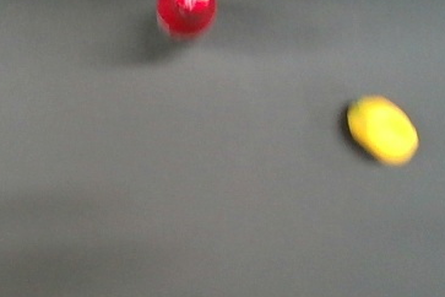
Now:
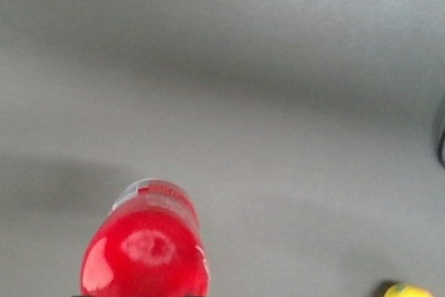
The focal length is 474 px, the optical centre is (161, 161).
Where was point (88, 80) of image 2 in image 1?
out of view
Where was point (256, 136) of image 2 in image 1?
hidden
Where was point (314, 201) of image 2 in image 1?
[264, 49]
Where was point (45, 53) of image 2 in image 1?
out of view
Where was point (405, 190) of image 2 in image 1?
[339, 18]
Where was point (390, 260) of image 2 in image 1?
[345, 83]
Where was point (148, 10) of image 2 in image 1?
out of view
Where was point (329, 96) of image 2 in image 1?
out of view
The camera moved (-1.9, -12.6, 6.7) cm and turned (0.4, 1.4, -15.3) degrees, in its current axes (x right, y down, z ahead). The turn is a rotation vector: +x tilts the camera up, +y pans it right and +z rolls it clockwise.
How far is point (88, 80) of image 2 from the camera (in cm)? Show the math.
Match in image 1: out of view, so can't triangulate
Depth by eye: about 43.4 cm
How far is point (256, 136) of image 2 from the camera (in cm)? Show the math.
Match in image 1: hidden, so can't triangulate
Depth by eye: about 44.4 cm
